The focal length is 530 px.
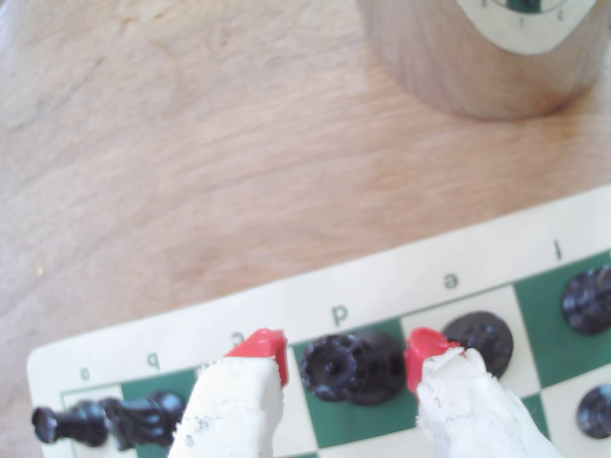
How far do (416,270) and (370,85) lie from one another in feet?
0.245

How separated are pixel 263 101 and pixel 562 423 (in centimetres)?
16.6

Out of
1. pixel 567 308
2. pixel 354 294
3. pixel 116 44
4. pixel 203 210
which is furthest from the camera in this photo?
pixel 116 44

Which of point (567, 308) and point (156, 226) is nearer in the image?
point (567, 308)

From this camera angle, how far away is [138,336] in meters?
0.193

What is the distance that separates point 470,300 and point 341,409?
0.183 feet

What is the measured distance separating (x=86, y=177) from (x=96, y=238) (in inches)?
1.29

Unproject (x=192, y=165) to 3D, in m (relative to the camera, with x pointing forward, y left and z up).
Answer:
(0.207, 0.046, 0.026)

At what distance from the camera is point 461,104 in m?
0.173

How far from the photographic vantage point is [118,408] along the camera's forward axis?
0.149m

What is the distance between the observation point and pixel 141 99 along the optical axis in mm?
227

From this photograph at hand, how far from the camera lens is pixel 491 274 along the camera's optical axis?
16.3 cm

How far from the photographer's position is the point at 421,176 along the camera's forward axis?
0.179 m

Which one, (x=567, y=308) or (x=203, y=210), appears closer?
(x=567, y=308)

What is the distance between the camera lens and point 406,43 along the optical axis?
158 mm

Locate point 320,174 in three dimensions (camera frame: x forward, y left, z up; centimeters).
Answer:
(19.0, -0.5, 2.0)

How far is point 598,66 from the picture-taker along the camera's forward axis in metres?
0.156

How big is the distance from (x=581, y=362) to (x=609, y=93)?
0.104 m

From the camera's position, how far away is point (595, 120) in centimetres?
16.6

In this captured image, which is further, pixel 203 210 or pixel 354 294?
pixel 203 210

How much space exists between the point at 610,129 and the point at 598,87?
0.064 feet

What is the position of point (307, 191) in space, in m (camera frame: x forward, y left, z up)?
(0.190, -0.001, 0.014)

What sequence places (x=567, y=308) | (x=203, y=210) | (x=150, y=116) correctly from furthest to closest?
(x=150, y=116)
(x=203, y=210)
(x=567, y=308)
